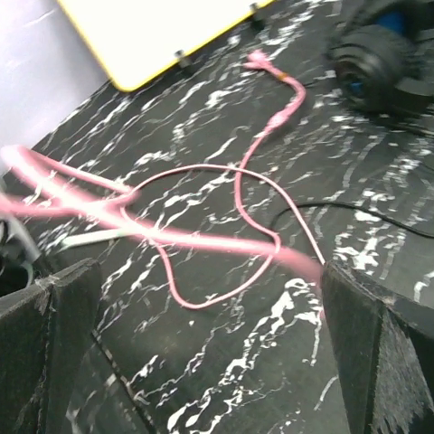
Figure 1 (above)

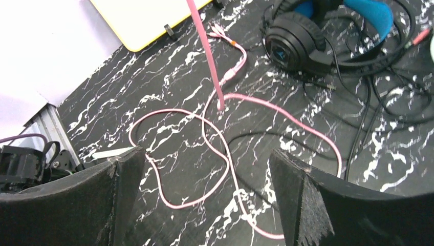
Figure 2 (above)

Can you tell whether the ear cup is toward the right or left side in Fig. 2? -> right
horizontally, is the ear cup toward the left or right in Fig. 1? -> right
